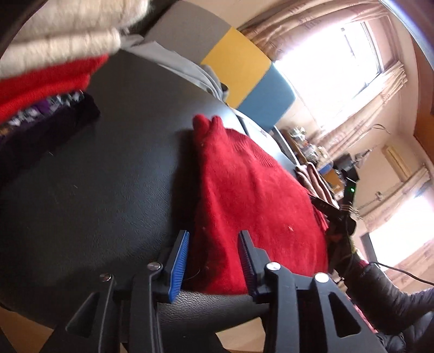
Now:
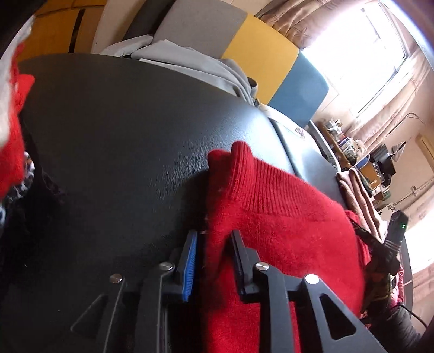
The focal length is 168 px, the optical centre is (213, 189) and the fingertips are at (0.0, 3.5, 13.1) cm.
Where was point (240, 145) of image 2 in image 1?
[218, 118]
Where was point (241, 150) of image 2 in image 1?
[219, 121]
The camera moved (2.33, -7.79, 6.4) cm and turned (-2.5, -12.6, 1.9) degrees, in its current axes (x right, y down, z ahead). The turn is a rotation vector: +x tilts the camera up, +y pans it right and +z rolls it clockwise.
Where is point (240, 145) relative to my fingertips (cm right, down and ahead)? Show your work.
In image 1: (218, 118)
Lens distortion: too large to triangulate
Estimated depth ~ 16.2 cm
Right of the camera ~ 2.7 cm
Down from the camera ~ -4.4 cm
From the fingertips = (right, down, depth) - fingertips = (2.7, -4.4, 16.2) - (0.0, 3.5, 13.1) = (2.7, -7.9, 3.1) cm
Would closing now pinch that exact spot? no
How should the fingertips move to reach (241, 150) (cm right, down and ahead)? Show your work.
In image 1: (219, 121)
Lens distortion: too large to triangulate
Estimated depth ~ 15.8 cm
Right of the camera = (x - centre x) * depth / focal length = (241 - 213) * 15.8 / 168 = 2.6 cm
Down from the camera = (y - centre y) * depth / focal length = (150 - 189) * 15.8 / 168 = -3.7 cm
From the fingertips = (right, down, depth) - fingertips = (2.6, -3.7, 15.8) - (0.0, 3.5, 13.1) = (2.6, -7.2, 2.7) cm
Would closing now pinch that exact spot? no
